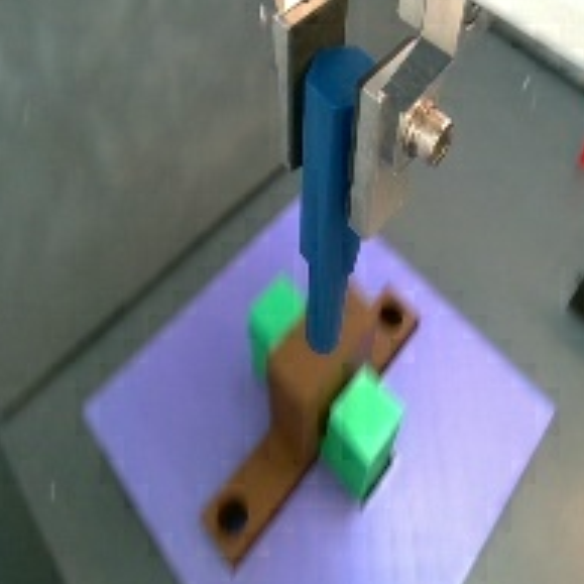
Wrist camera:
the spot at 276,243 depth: 15.2 in
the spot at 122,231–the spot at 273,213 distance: 5.6 in
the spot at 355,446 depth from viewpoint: 10.2 in
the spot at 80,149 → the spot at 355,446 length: 11.4 in
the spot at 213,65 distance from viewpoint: 17.5 in
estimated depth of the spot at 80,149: 15.4 in
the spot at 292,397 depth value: 9.9 in
